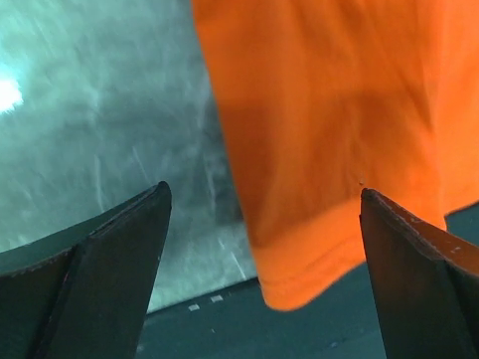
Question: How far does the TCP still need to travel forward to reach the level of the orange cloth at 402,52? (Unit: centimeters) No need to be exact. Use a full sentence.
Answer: The forward distance from the fingertips along the approach axis to the orange cloth at 402,52 is 6 centimeters.

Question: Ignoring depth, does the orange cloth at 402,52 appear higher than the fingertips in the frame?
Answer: Yes.

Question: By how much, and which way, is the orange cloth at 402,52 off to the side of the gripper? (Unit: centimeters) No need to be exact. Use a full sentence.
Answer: The side offset from the fingertips to the orange cloth at 402,52 works out to 6 centimeters to the right.

